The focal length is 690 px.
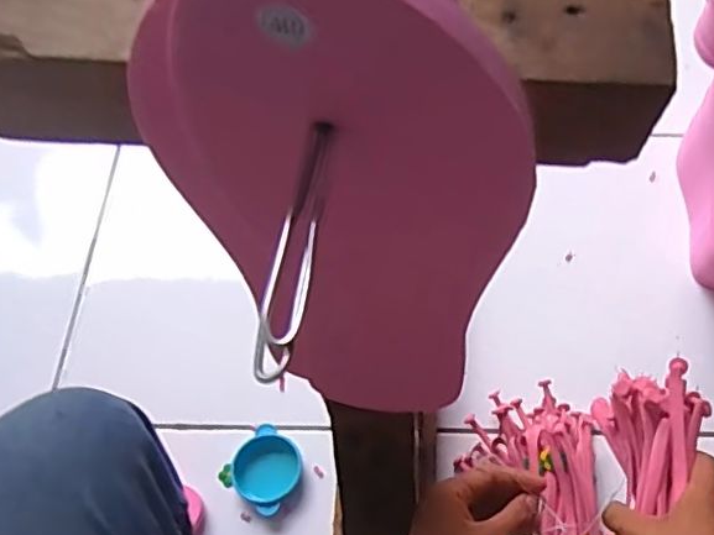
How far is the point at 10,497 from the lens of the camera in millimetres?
376

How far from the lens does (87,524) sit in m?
0.372

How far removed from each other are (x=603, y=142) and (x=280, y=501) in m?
0.566

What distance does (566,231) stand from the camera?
81.5 centimetres

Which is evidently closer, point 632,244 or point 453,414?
point 453,414

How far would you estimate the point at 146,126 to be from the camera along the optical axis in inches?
8.70

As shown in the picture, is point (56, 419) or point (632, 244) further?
point (632, 244)

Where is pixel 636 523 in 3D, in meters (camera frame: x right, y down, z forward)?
(0.183, 0.168, 0.421)

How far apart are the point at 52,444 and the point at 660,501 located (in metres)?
0.386

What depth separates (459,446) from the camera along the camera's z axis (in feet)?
2.334

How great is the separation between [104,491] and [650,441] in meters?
0.354

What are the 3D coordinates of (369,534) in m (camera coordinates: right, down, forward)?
(0.011, 0.212, 0.534)

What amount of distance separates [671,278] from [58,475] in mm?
659

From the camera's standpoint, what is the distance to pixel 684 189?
800 mm

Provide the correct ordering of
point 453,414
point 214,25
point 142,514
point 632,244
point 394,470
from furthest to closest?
point 632,244
point 453,414
point 394,470
point 142,514
point 214,25

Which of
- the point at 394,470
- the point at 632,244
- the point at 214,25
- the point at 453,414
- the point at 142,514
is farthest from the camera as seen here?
the point at 632,244

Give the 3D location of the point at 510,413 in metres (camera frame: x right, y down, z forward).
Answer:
(0.157, 0.149, 0.681)

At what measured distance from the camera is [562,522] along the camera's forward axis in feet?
2.015

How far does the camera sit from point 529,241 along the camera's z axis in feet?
2.650

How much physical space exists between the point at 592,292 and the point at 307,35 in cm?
67.4

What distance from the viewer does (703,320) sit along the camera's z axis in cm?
73.6

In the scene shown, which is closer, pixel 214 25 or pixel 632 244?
pixel 214 25

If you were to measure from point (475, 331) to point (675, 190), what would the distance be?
319 millimetres
